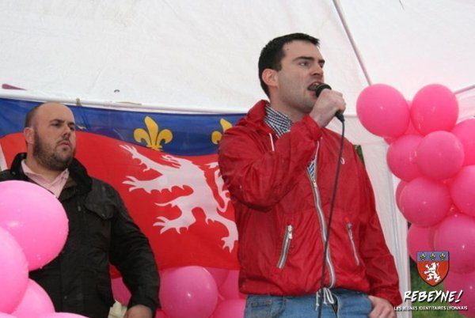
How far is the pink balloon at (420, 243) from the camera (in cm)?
335.5
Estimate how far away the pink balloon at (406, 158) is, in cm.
322.5
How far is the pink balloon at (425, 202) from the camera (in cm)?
311.7
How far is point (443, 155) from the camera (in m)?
3.03
